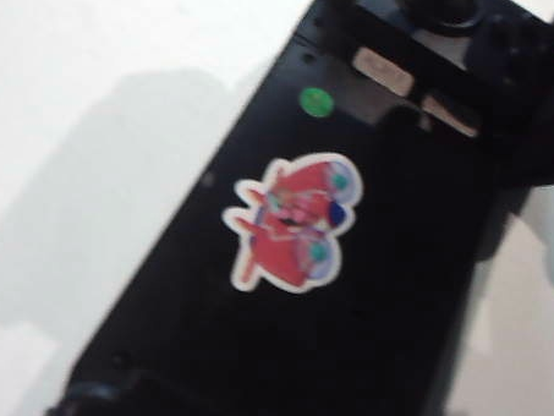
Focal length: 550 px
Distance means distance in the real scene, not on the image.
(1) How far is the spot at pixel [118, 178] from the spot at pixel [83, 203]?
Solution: 0.013 meters.
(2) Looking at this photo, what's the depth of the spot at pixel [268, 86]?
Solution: 0.167 meters.
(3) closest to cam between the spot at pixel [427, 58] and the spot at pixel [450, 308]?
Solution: The spot at pixel [450, 308].
